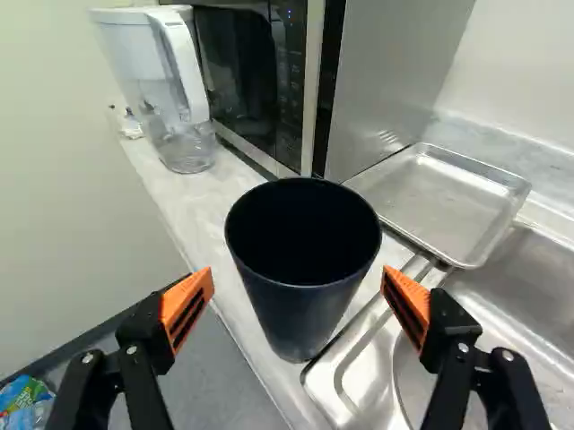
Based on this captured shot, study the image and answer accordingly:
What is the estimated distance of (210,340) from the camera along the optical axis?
3.215 feet

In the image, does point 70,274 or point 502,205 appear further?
point 70,274

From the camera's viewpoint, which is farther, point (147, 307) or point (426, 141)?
point (426, 141)

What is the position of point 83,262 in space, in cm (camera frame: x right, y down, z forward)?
(-84.9, 14.2, 84.3)

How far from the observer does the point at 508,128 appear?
16.79 inches

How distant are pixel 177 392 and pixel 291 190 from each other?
1074 mm

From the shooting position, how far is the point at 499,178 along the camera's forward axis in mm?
437

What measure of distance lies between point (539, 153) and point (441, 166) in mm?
164

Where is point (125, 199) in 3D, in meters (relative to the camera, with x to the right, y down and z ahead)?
(-0.648, -0.103, 0.805)

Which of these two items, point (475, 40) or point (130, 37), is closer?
point (130, 37)

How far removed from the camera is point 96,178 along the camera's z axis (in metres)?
0.708

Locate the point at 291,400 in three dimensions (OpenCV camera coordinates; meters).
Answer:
(-0.005, 0.170, 0.208)

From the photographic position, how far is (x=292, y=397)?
210 mm

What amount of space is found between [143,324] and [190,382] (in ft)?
3.342

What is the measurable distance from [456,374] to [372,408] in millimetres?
153

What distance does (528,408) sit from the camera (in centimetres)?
7.8

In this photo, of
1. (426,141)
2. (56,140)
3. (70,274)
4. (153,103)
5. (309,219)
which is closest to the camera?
(309,219)

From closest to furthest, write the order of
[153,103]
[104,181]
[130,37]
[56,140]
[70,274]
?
[130,37] → [153,103] → [56,140] → [104,181] → [70,274]

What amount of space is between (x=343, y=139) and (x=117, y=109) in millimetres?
661

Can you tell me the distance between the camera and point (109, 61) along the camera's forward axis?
13.31 inches

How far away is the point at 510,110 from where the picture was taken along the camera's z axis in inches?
16.54

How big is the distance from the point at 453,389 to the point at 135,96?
1.750 feet

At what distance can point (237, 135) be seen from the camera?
46.4 cm
